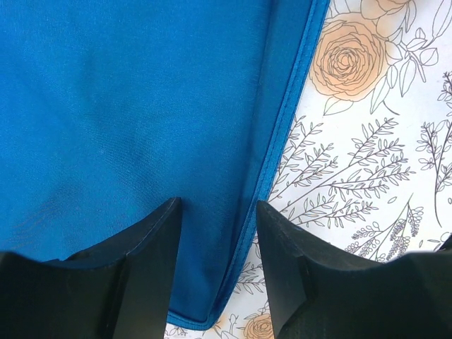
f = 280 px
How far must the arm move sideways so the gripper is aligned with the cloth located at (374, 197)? 9.0 cm to the right
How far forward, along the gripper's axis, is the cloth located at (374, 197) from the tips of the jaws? 0.9 cm
